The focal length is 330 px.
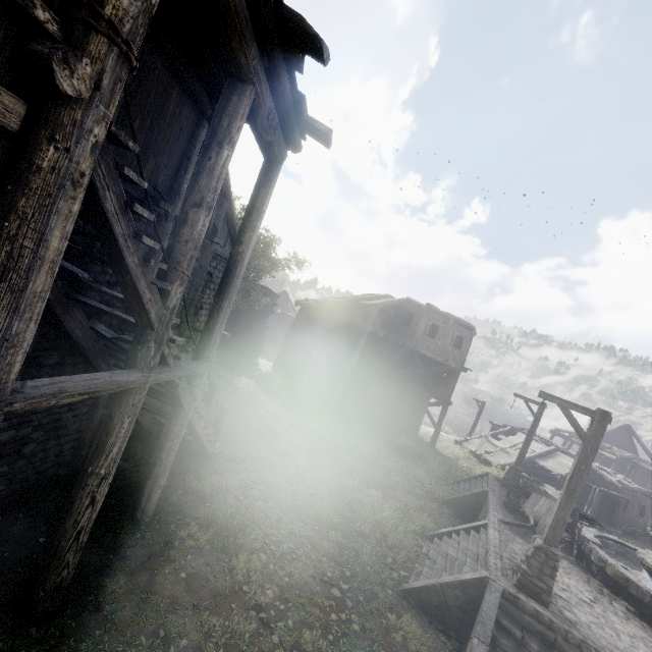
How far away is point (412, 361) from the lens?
79.3 feet

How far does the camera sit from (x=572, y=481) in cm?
800

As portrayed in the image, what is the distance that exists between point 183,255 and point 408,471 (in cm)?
1669

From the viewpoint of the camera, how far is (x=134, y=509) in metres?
7.18

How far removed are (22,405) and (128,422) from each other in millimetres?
2036

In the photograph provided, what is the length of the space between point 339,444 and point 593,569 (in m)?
11.0

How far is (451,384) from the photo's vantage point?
85.2 feet

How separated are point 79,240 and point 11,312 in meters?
3.72

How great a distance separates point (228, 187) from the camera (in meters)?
9.66

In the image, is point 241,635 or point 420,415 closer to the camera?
point 241,635

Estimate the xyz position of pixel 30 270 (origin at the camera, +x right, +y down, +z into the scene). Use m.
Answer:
(-2.45, -0.46, 2.70)

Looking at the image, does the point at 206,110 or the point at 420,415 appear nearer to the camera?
the point at 206,110

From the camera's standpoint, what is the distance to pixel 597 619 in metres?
8.02

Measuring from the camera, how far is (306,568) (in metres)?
7.88

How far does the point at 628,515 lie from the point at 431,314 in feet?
69.9

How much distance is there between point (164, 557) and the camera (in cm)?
662

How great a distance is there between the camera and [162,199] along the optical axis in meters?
7.34

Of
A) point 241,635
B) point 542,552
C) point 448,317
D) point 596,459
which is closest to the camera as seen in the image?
point 241,635

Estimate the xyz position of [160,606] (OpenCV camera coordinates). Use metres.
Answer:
(-2.82, 4.79, 5.56)

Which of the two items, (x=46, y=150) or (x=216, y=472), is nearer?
(x=46, y=150)

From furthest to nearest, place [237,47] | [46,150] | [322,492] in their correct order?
[322,492], [237,47], [46,150]

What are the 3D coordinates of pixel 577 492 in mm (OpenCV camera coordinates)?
(6099, 4046, 7918)

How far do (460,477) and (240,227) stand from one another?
20552 millimetres
